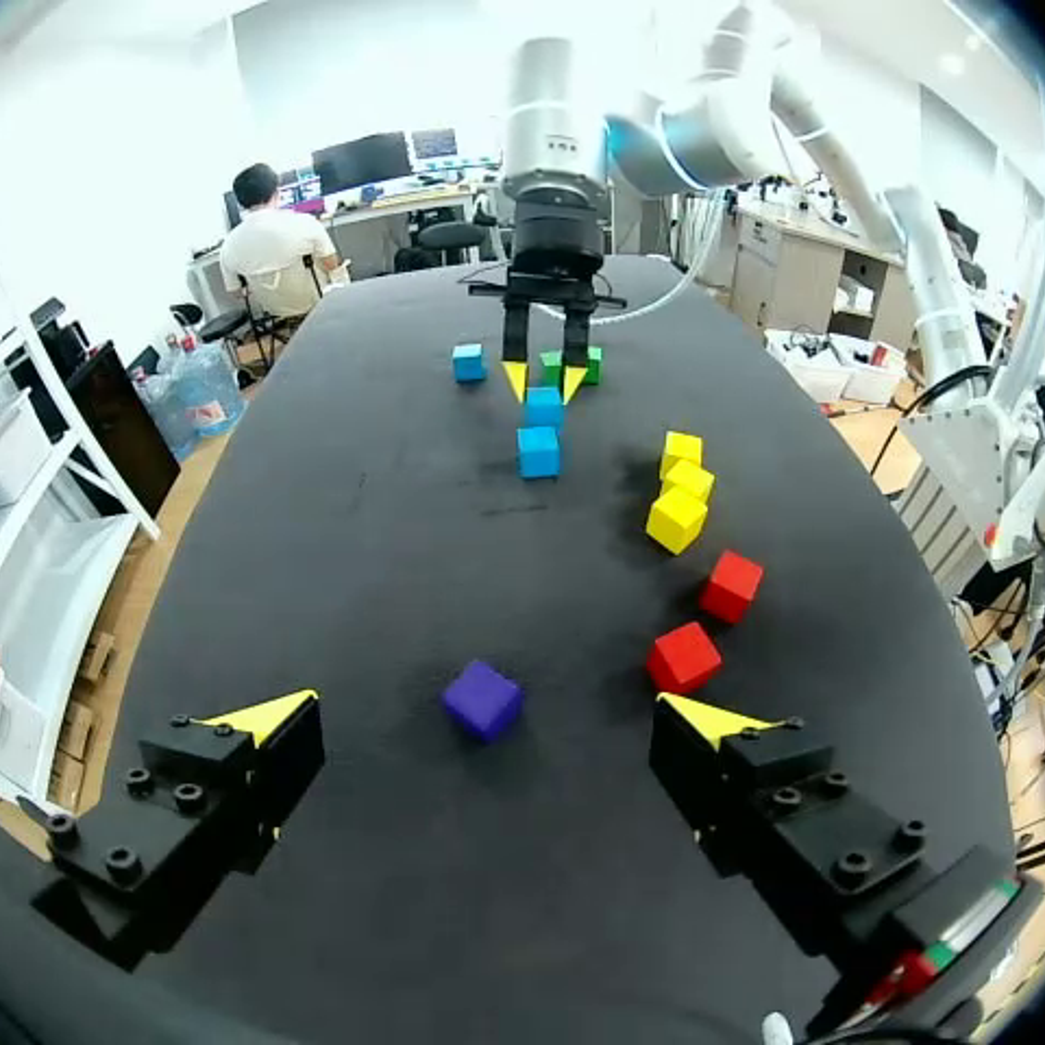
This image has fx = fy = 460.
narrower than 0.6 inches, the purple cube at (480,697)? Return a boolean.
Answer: False
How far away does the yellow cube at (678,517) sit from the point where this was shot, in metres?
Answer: About 0.292 metres.
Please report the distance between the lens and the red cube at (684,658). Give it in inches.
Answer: Depth: 8.9 inches.
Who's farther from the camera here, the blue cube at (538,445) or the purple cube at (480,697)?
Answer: The blue cube, it's more distant.
